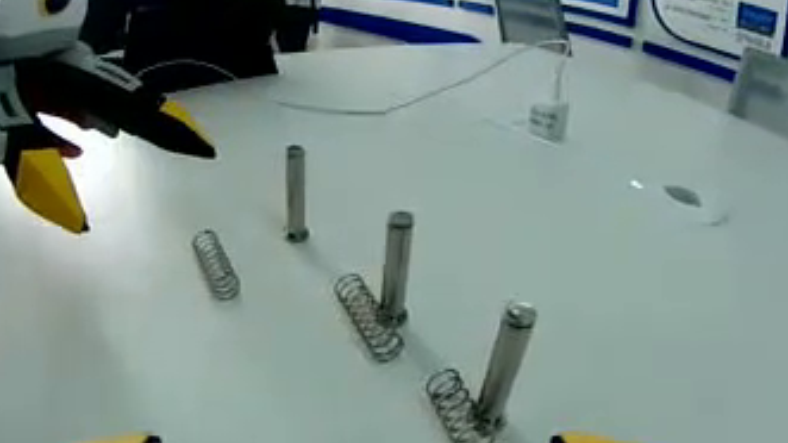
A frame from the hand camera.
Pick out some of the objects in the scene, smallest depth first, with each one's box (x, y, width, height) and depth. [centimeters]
1. metal pin: [476, 302, 60, 129]; 15.9 cm
2. metal pin: [379, 212, 35, 114]; 21.8 cm
3. metal spring: [333, 274, 72, 88]; 25.2 cm
4. metal spring: [193, 229, 47, 71]; 27.1 cm
5. metal pin: [286, 145, 23, 98]; 30.7 cm
6. white computer mouse: [628, 181, 100, 45]; 38.5 cm

